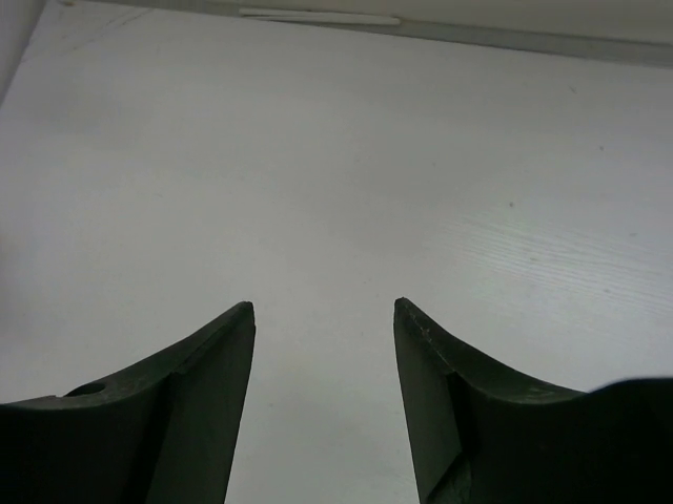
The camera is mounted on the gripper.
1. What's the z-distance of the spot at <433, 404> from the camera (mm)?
~88 mm
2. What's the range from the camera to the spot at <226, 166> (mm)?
~530 mm
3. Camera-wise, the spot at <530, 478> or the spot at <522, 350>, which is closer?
The spot at <530, 478>
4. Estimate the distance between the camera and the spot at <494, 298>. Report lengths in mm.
~406 mm
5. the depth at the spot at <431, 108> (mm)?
~462 mm
